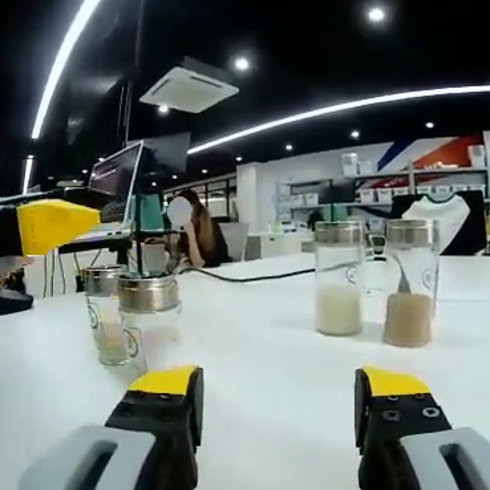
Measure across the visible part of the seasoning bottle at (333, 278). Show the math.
True span ≈ 4.4 cm
Edges: (316, 278), (357, 278)
Apparent span = 357 - 316 = 41 px
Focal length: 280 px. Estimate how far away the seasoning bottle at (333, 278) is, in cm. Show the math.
Distance = focal length · true span / apparent span = 280 · 4.4 / 41 = 30.0 cm
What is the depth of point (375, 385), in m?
0.085
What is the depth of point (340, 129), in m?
5.235
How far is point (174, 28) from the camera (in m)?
2.069
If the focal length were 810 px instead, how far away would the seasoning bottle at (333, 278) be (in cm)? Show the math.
Distance = focal length · true span / apparent span = 810 · 4.4 / 41 = 86.9 cm
